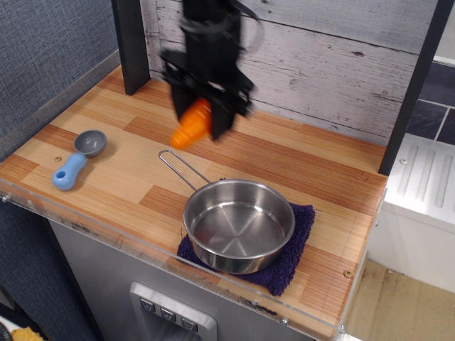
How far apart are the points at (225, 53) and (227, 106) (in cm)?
4.5
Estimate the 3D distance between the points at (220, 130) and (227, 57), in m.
0.065
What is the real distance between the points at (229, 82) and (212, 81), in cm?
1.4
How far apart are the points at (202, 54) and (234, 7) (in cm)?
4.5
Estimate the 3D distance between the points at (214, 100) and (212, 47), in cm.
4.7
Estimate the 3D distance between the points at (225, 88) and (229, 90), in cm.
0.5
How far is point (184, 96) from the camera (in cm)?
40.6
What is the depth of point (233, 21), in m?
0.359
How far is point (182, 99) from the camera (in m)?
0.405
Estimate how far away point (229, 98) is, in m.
0.375
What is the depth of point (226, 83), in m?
0.365
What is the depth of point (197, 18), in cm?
33.8
